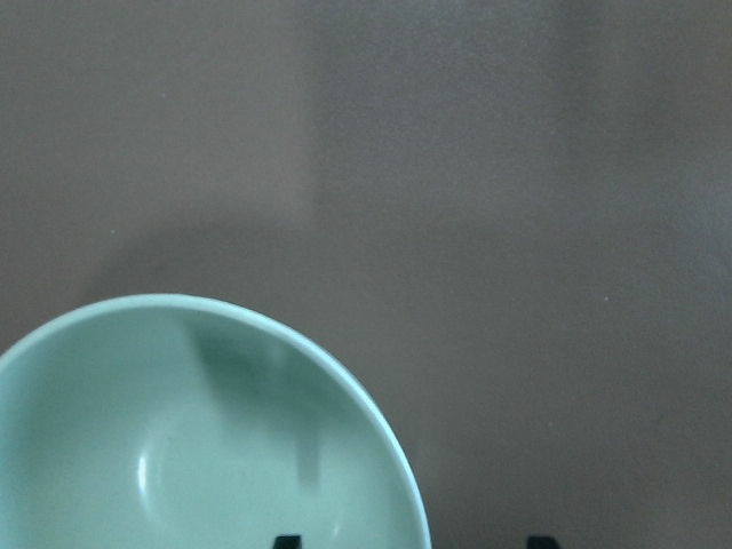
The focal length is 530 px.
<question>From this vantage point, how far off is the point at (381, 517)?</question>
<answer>Approximately 17.8 centimetres.</answer>
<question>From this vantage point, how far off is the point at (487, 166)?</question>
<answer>Approximately 18.2 centimetres.</answer>
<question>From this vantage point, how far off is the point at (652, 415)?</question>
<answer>Approximately 17.7 centimetres.</answer>
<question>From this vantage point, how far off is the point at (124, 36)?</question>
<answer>Approximately 19.6 centimetres.</answer>
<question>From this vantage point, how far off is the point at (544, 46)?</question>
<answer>Approximately 17.9 centimetres.</answer>
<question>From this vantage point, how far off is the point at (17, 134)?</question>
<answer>Approximately 20.2 centimetres.</answer>
